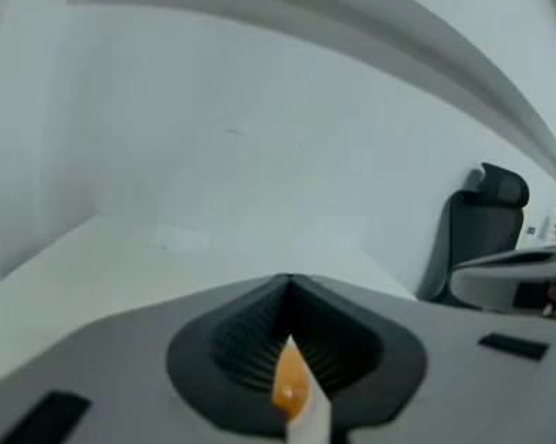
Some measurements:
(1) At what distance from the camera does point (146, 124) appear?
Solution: 45 cm
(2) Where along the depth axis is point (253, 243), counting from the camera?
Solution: 60 cm
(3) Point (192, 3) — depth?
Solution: 34 cm
